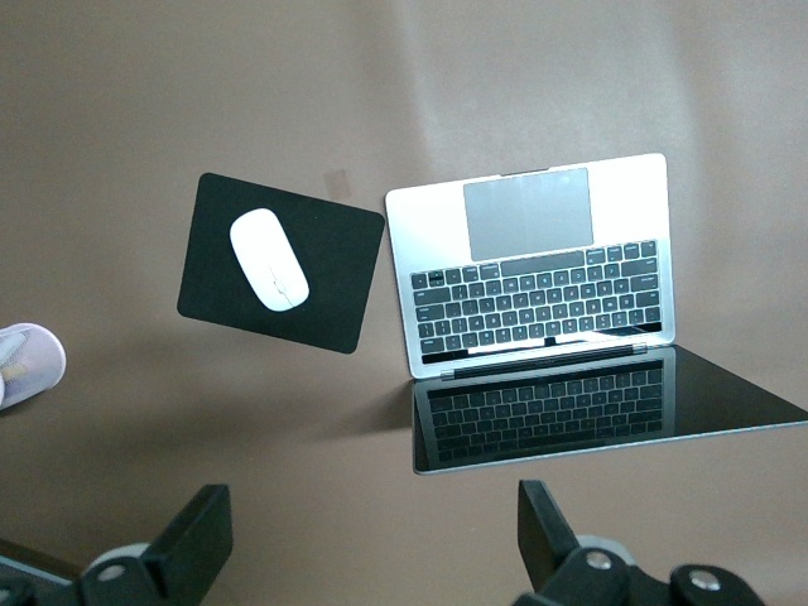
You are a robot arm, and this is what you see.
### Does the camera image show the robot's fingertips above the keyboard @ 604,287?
No.

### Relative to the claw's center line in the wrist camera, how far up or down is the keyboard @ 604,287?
Up 2 inches.

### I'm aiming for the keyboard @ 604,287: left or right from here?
Right.

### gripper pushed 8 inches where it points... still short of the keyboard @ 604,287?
Yes.

